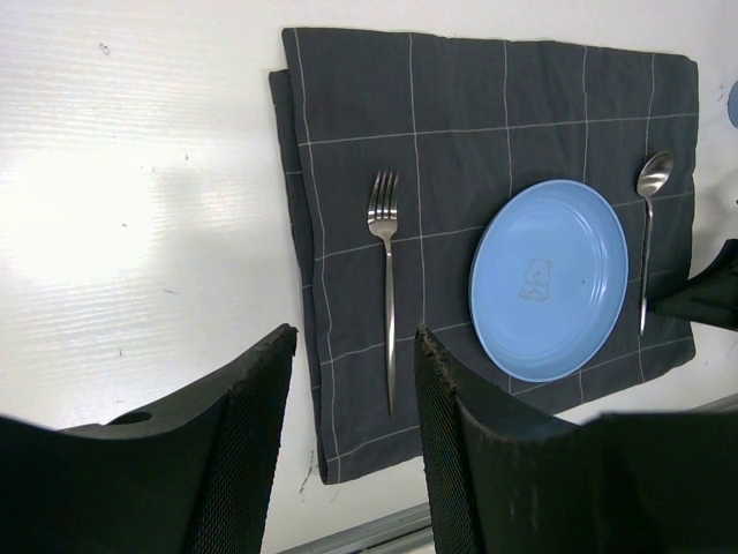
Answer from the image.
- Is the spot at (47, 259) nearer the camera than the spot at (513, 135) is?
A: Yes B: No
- A: Yes
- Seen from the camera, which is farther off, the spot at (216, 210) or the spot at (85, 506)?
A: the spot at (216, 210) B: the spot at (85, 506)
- A: the spot at (216, 210)
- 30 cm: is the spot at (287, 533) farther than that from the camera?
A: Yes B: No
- A: Yes
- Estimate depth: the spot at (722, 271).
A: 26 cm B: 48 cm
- B: 48 cm
